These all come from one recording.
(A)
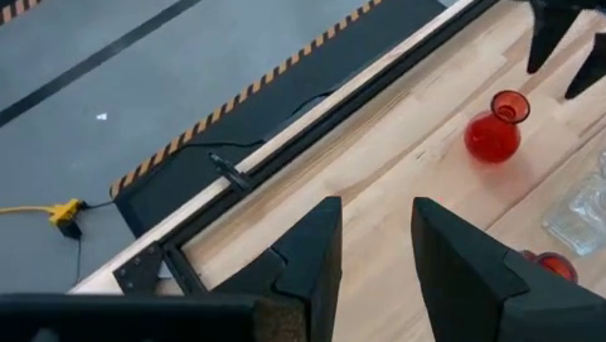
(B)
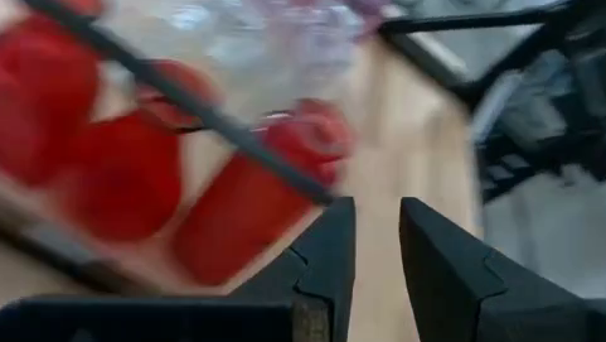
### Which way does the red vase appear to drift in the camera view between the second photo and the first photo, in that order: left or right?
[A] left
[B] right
B

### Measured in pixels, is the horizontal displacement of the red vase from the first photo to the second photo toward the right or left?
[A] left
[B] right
A

